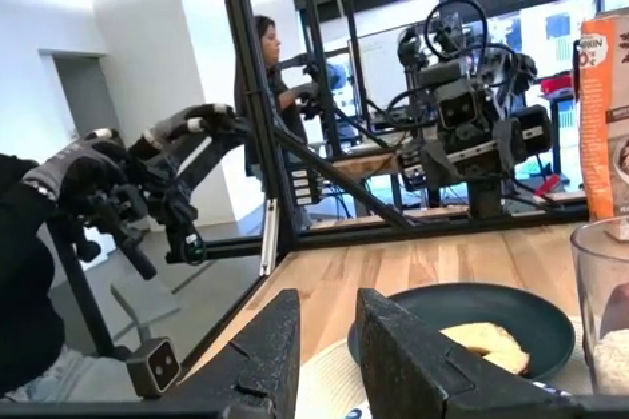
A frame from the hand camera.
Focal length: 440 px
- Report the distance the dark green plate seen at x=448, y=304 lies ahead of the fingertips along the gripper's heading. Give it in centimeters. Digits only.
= 32.2
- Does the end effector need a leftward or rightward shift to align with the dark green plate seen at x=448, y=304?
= right
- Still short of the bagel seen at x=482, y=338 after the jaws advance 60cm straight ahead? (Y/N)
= N
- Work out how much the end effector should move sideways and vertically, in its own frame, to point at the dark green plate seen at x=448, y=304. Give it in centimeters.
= 14.7 to the right, 17.4 down
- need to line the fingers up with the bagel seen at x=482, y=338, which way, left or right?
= right
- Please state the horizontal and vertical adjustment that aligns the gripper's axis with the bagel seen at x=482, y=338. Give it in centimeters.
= 15.4 to the right, 16.6 down
